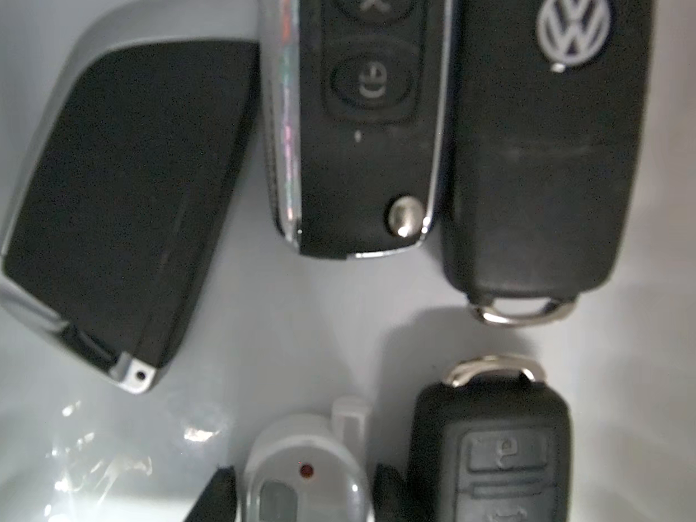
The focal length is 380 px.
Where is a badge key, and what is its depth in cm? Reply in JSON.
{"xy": [548, 128], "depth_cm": 6.6}
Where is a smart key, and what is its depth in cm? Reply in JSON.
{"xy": [129, 209], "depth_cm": 7.4}
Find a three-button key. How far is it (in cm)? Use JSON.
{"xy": [489, 494], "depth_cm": 7.9}
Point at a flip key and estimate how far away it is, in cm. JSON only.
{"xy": [356, 93], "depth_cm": 6.6}
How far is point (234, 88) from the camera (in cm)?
7.1
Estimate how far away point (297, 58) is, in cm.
6.5
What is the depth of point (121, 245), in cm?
7.5
